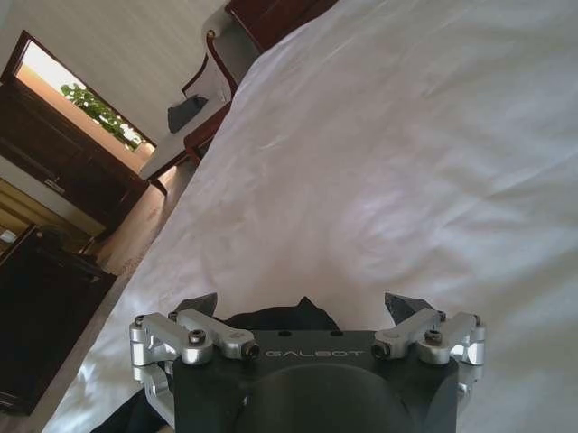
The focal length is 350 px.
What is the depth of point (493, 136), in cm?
32.2
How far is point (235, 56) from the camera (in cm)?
280.9
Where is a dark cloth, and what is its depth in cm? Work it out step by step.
Location: (179, 115)
Edge pixels: (168, 124), (199, 96)
Size in the image = √((199 − 168)² + (124 − 96)²) = 42 px
Real size ≈ 44.3 cm
Depth = focal length × real size ÷ size in the image = 350 × 44.3 ÷ 42 = 369.2 cm
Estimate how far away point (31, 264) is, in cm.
285.9
